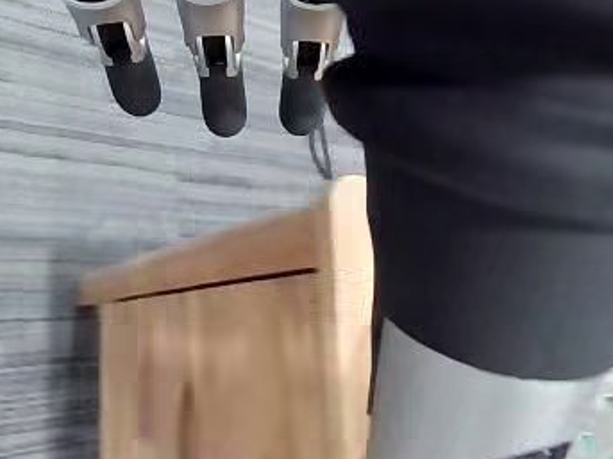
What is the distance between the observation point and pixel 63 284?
22.63 inches

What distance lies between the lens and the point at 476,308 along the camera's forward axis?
6.2cm

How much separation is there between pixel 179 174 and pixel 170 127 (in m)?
0.06

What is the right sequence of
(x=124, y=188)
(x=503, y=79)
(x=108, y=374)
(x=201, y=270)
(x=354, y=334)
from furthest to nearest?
(x=124, y=188), (x=108, y=374), (x=201, y=270), (x=354, y=334), (x=503, y=79)

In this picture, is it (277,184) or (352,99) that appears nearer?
(352,99)

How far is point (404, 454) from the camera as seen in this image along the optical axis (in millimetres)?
76

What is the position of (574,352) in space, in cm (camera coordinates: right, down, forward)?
(3.1, 1.4, 6.3)

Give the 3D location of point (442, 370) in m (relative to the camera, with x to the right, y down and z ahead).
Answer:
(0.017, 0.017, 0.067)

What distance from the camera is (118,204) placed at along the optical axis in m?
0.62

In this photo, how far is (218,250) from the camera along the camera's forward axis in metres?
0.31

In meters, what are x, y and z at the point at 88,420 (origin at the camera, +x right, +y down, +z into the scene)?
(-0.223, 0.195, 0.575)

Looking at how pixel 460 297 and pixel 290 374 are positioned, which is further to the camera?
pixel 290 374

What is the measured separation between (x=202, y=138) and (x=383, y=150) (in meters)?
0.66

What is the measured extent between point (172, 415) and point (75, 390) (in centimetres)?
25.3

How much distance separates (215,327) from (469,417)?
26.2 centimetres

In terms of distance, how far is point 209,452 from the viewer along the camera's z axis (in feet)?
1.07

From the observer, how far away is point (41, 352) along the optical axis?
21.88 inches

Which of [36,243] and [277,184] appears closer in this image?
[36,243]

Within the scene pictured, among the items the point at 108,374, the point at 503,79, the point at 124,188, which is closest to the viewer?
the point at 503,79

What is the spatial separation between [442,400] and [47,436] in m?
0.58

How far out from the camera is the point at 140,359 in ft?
1.39

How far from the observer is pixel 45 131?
0.58m

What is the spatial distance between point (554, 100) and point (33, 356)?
1.955ft
